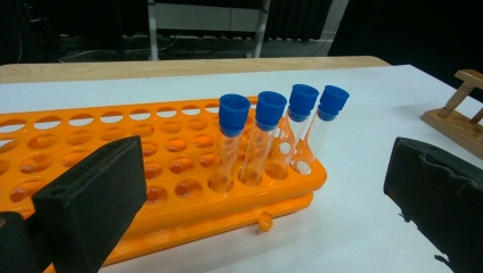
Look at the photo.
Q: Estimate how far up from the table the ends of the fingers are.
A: 0.108 metres
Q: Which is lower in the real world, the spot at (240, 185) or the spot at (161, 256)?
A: the spot at (161, 256)
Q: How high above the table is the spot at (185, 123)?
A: 0.047 metres
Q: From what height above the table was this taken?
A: 0.185 metres
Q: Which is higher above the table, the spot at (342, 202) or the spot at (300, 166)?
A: the spot at (300, 166)
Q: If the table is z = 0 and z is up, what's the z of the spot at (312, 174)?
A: 0.047 metres
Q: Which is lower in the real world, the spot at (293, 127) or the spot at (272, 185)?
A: the spot at (272, 185)
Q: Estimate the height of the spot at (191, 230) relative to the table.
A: 0.021 metres
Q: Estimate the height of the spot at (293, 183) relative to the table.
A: 0.047 metres
